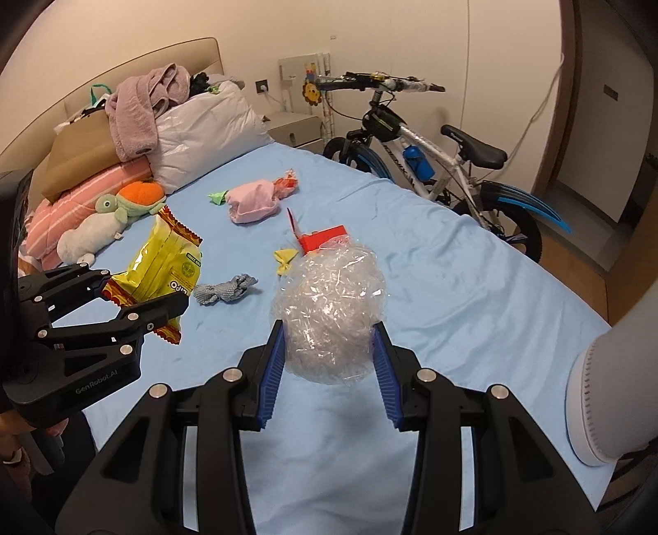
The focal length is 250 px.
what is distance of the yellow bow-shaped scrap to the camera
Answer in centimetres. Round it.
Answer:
47
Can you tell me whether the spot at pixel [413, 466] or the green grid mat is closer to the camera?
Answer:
green grid mat not visible
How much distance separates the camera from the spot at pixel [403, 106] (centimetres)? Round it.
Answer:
106
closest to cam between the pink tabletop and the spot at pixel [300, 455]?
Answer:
not visible
